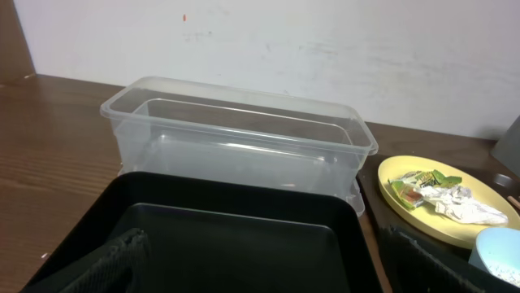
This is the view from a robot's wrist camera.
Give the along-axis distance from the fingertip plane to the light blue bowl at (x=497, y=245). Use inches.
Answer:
5.5 inches.
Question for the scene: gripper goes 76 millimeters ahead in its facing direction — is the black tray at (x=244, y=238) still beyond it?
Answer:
Yes.
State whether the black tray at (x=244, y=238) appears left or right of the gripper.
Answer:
Left.
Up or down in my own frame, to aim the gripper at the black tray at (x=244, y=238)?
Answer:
Down.
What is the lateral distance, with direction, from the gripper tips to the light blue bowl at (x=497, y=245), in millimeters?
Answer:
Right by 260 millimeters.
